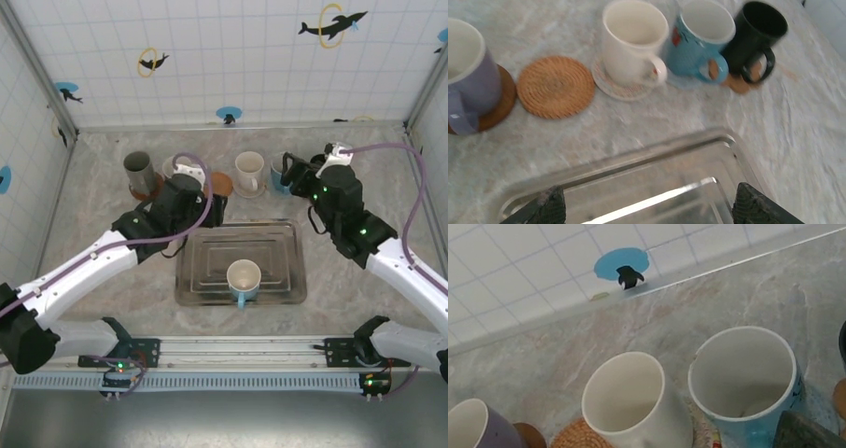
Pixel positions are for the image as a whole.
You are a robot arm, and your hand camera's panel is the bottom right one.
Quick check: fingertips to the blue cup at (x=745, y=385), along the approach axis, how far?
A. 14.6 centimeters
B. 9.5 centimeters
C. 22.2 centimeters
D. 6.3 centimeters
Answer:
C
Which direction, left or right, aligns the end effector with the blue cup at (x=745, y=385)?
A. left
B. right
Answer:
B
